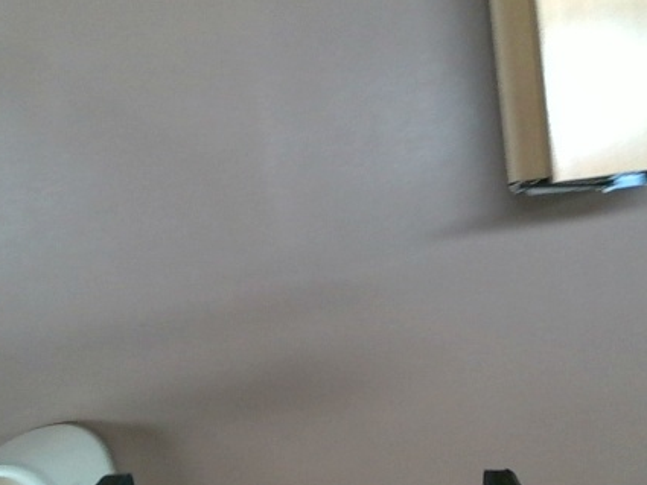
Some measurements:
> distance from camera to point (x=143, y=277), in centimetres?
66 cm
> What distance is point (x=533, y=257) from the camera at, in centimetres?
62 cm
> distance from camera to point (x=618, y=303), in centimetres?
62 cm
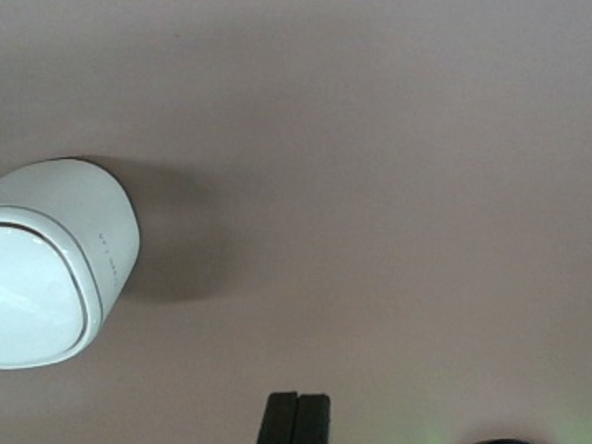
> distance from camera to point (x=398, y=313), in centimetres?
62 cm
> What distance is point (x=209, y=158) from the camera at, in centimetres?
57 cm
> distance from camera to point (x=45, y=345), in centimetres?
50 cm
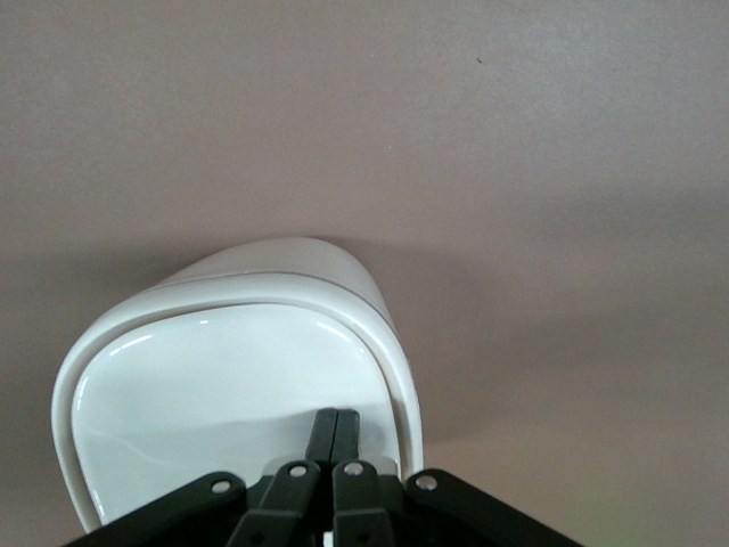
> distance from camera to point (x=455, y=339), in centimetres?
29 cm
> What distance is point (x=451, y=194) from the camera at, in centimetres?
27 cm
> distance from camera to point (x=303, y=441), in centimetres?
15 cm
